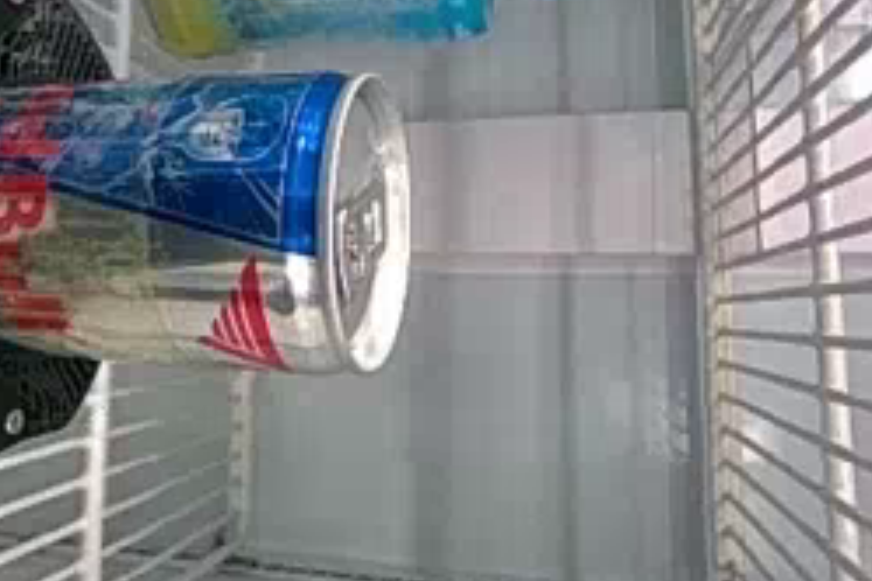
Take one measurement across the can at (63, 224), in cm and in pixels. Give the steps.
Physical size ≈ 4.8 cm
Edges: (63, 89), (63, 351)
Apparent size = 351 - 89 = 262 px
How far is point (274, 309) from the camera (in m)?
0.12
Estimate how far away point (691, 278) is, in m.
0.44
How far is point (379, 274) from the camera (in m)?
0.14
